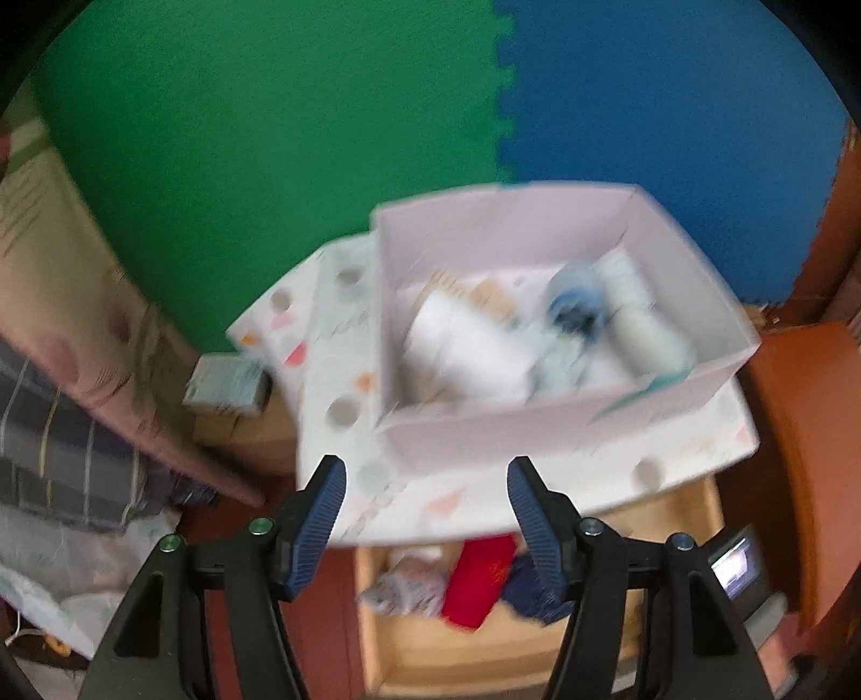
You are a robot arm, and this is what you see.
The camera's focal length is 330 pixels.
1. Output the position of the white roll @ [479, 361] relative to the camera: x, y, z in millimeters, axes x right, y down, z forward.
(33, -6, 199)
